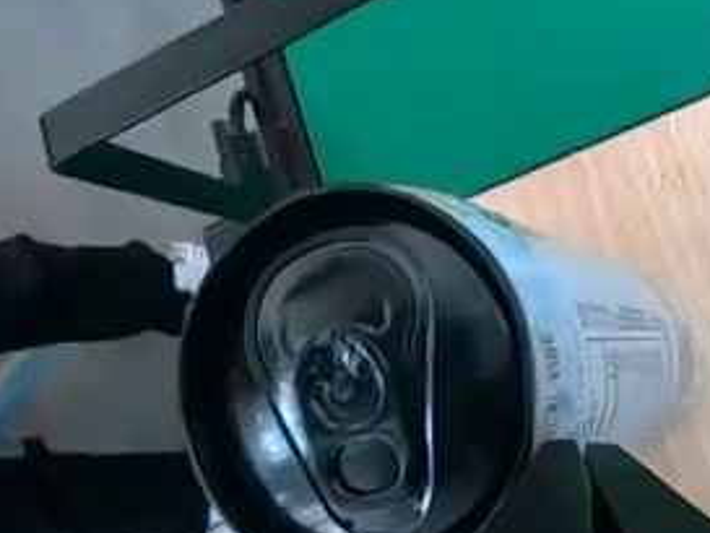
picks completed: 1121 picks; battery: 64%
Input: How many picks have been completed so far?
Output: 1121 picks
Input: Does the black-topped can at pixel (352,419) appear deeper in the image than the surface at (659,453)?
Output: No
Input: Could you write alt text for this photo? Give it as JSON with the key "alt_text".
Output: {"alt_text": "Close-up of the black top of an unopened drink can with a pale blue side, near a green panel and a light wood surface."}
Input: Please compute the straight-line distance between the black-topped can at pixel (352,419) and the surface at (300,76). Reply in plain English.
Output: Straight-line distance, the black-topped can at pixel (352,419) to the surface at (300,76): 25.3 centimetres.
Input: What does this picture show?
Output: It shows a close-up view of the black lid and pull tab of a drink can, with a wood-grain surface, a green panel and a dark angular frame around it.
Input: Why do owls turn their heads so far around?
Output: Owls turn their heads because their eyes are fixed in place and can barely move in their sockets.
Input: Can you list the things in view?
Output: Drink can, green panel, dark angular frame, wood-grain surface, black gripper tips
